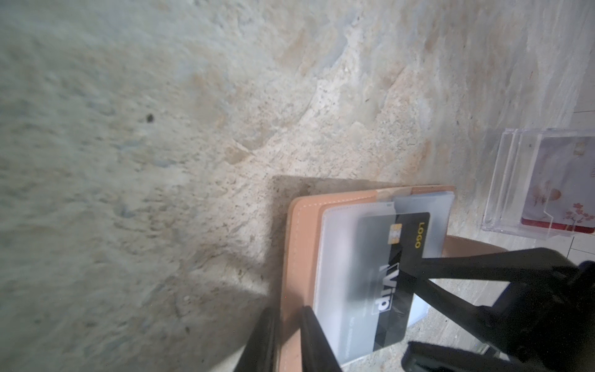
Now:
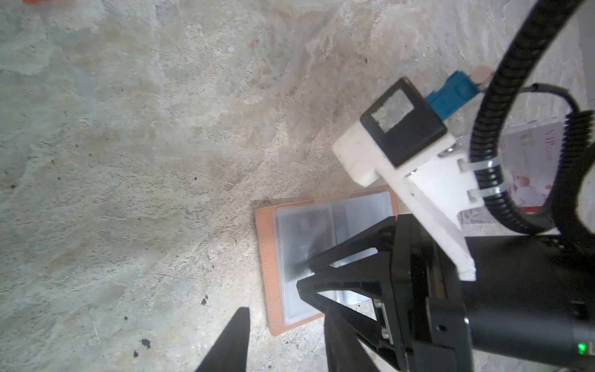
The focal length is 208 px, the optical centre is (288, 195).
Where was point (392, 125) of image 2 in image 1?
moved
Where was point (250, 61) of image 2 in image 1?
out of view
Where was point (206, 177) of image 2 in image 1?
[183, 122]
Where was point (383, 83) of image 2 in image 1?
[483, 18]
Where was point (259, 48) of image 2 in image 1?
out of view
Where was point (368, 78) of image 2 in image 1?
out of view
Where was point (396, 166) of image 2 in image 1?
moved
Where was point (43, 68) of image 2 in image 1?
out of view
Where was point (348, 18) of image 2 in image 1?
out of view
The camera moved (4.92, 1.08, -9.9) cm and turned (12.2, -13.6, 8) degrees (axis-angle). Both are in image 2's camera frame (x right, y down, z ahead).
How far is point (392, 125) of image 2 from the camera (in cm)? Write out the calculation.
In image 1: it moved, so can't triangulate
Depth ≈ 9.0 cm
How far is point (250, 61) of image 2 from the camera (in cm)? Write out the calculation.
In image 1: out of view, so can't triangulate
Depth ≈ 18.6 cm
